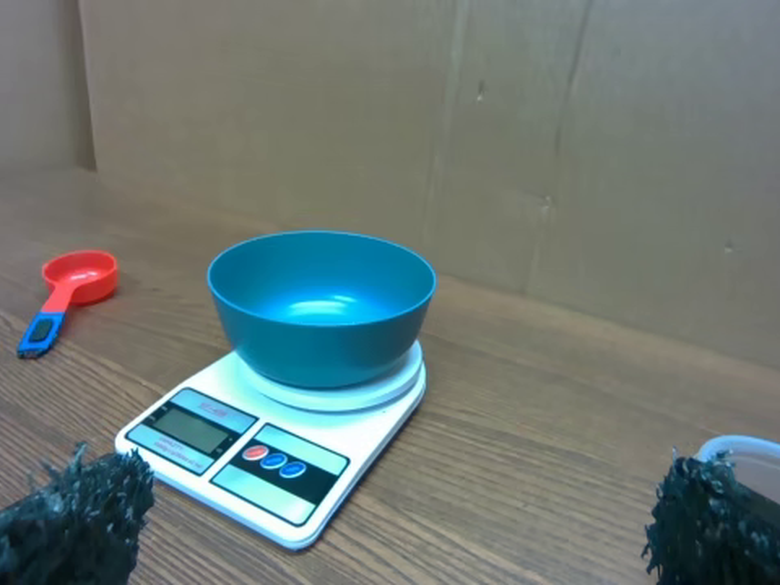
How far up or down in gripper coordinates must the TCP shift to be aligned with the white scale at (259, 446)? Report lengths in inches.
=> down 6.3 in
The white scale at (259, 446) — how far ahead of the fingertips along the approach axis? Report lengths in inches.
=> approx. 7.6 in
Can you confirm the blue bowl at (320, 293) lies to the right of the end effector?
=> no
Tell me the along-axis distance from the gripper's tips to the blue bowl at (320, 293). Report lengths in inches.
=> approx. 14.0 in
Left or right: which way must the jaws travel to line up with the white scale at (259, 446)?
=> left
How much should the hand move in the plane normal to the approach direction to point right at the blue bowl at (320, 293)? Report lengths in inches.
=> left 3.2 in / down 5.0 in
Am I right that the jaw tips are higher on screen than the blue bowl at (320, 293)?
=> no
